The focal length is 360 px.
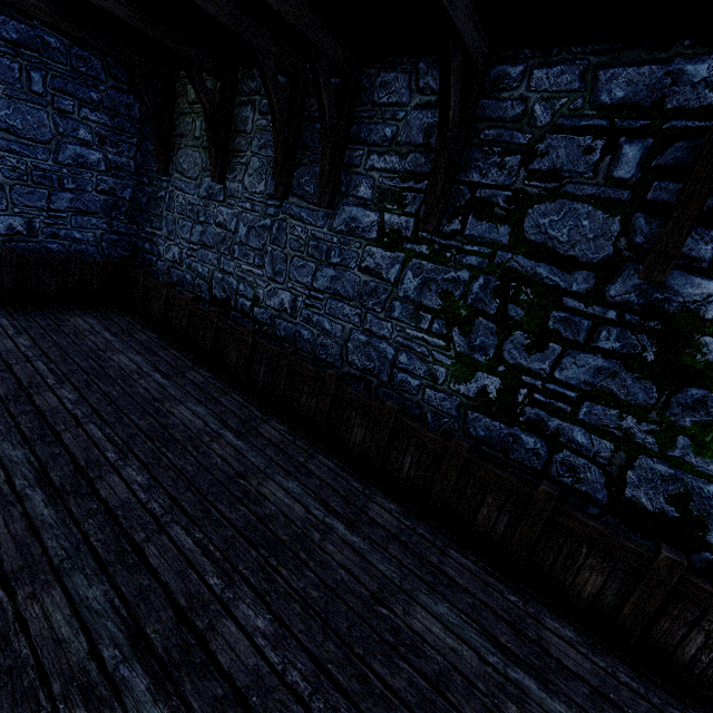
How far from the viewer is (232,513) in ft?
11.9

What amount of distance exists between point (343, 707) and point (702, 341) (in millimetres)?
3959

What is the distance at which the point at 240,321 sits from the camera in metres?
6.67

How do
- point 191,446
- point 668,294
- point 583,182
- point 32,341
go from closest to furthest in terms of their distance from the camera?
1. point 668,294
2. point 583,182
3. point 191,446
4. point 32,341

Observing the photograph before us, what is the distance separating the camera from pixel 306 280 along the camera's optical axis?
559cm

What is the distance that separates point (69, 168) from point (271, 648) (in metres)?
8.97

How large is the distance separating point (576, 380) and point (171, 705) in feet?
13.4

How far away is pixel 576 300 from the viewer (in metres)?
3.53

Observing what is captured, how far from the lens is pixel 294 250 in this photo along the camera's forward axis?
18.6 feet

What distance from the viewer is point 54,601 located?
8.26 feet

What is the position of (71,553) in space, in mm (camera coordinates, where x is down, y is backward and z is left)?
(1576, -2857, 2281)

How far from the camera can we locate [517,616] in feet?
11.0

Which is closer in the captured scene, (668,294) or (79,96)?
(668,294)

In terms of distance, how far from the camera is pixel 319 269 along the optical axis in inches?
213

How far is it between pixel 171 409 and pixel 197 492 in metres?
1.76

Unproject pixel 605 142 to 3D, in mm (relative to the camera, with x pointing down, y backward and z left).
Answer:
(-1968, -3271, -2285)

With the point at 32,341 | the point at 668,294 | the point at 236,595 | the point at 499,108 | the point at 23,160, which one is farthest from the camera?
the point at 23,160

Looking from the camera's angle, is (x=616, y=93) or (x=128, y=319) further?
(x=128, y=319)

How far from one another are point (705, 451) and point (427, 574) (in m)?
2.72

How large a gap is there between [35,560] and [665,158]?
6.07 meters

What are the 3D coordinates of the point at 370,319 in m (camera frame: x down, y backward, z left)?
(-0.52, -4.97, -0.19)

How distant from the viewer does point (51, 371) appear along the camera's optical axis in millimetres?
5207

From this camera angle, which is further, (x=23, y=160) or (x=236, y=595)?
(x=23, y=160)
